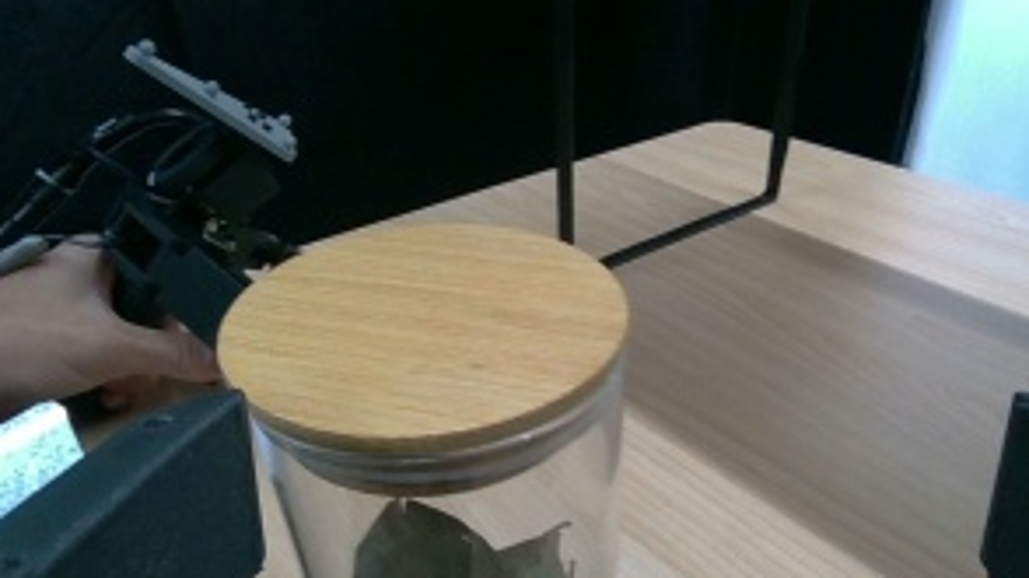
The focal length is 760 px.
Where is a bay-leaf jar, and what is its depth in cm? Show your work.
Location: (421, 348)
Endpoints: (284, 504), (609, 512)
Size in pixels = √((609 - 284)² + (512 - 504)²) = 325 px
Physical size ≈ 5.6 cm
Depth = focal length × physical size / size in pixels = 760 × 5.6 / 325 = 13.1 cm
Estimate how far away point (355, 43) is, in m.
1.214
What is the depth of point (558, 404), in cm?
11.0
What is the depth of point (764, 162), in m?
0.626
